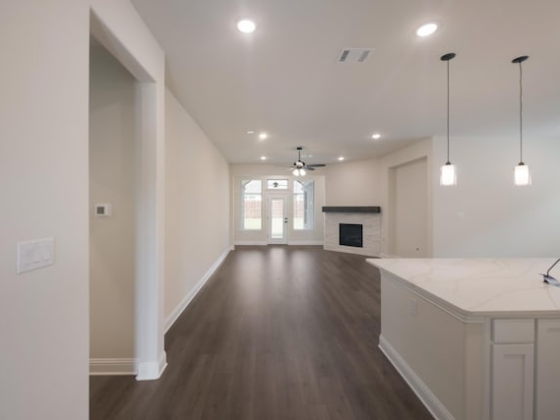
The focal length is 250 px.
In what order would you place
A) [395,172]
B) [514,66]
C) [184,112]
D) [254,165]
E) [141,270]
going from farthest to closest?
[254,165], [395,172], [184,112], [514,66], [141,270]

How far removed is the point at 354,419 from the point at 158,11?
3.19 m

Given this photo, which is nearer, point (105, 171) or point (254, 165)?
point (105, 171)

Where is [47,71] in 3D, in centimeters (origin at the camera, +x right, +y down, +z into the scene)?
(-95, -57, 97)

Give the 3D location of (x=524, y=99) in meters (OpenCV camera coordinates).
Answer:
(3.28, -1.49, 3.59)

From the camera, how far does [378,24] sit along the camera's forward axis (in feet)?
6.54

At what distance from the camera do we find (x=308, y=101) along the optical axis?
342cm

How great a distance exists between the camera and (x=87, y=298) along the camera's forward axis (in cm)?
119

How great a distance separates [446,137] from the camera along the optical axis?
5.27 m

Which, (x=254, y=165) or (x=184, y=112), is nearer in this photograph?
(x=184, y=112)

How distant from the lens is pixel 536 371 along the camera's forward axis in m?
1.49

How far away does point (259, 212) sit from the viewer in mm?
8767

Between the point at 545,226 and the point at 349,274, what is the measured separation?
13.6 feet

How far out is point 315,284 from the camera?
4677 mm

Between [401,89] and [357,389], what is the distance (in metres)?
3.22

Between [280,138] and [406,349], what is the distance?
418 centimetres

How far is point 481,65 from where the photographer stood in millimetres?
2670

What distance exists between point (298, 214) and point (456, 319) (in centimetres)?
745

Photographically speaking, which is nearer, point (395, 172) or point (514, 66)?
point (514, 66)

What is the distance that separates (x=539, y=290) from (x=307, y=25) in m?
2.48

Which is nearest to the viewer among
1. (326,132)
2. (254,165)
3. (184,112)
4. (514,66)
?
(514,66)

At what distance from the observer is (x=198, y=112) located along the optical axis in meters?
3.70

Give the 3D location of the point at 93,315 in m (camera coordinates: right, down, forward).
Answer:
(-1.65, 0.93, 2.11)
